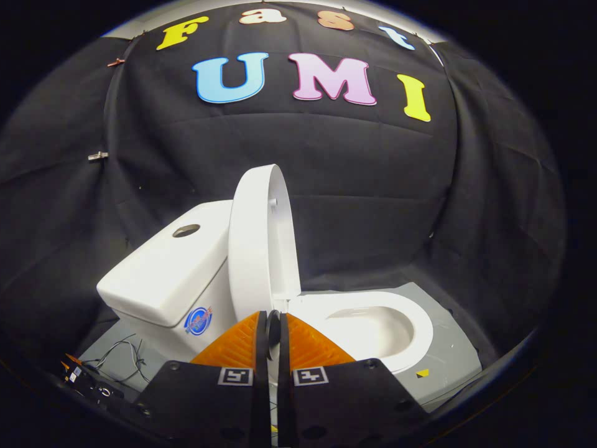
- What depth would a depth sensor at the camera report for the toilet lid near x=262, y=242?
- Depth: 5.3 in.
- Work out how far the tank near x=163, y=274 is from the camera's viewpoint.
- Close to 6.5 in.
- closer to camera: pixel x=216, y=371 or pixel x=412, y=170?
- Pixel x=216, y=371.
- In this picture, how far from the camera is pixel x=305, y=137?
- Roughly 27.9 in from the viewpoint.
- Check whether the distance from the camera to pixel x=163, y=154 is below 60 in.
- Yes
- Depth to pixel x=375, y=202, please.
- Estimated at 33.3 in.
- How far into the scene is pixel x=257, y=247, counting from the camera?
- Its depth is about 5.3 in.
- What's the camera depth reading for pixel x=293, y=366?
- It's 2.8 in away.
